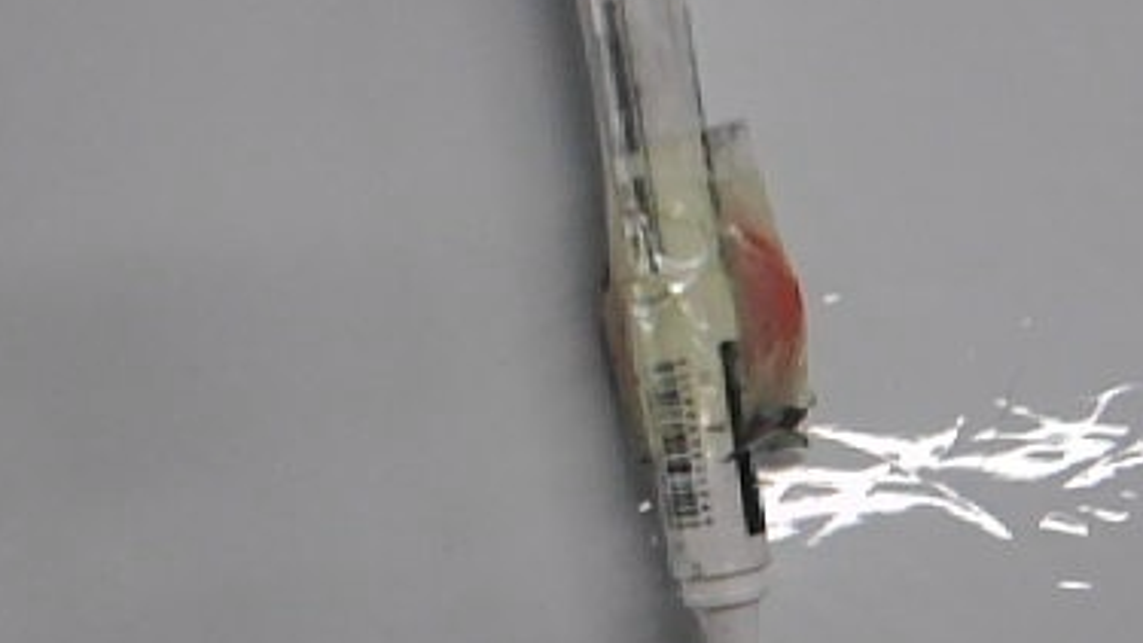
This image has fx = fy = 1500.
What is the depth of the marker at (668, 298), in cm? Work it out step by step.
Actual size ~ 1.8 cm
Edges: (608, 306), (732, 290)
Size in pixels = sqrt((732 - 608)**2 + (306 - 290)**2) = 125 px
Depth = focal length * actual size / size in pixels = 1500 * 1.8 / 125 = 21.6 cm
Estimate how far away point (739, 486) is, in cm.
21.1
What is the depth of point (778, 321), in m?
0.221
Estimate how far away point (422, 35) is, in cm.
22.2
